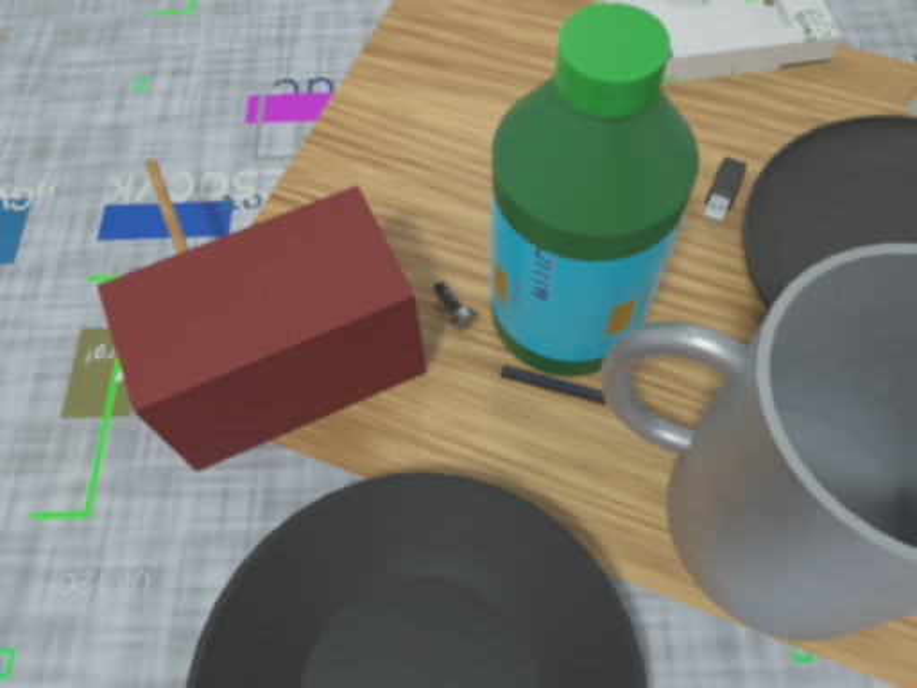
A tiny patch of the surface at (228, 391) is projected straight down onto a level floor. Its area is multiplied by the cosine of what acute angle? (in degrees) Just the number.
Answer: 90
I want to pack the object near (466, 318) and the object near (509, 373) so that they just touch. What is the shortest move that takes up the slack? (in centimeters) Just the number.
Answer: 2.3
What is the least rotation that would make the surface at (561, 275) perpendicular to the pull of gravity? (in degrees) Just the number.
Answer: 90
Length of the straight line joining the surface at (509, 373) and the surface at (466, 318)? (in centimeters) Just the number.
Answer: 2.9
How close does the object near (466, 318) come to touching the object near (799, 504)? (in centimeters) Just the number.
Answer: 7.4
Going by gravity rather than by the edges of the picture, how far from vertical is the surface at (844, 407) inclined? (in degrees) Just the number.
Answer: 0
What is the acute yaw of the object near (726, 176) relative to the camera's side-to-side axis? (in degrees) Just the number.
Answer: 65
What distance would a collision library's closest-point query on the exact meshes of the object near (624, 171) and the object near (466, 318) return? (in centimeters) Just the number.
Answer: 0.6
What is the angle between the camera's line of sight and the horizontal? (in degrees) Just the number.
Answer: 62
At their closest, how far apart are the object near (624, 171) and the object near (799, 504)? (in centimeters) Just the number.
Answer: 2.0
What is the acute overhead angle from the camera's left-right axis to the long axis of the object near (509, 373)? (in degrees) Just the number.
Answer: 17
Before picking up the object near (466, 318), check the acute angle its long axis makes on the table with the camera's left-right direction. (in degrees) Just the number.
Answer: 57
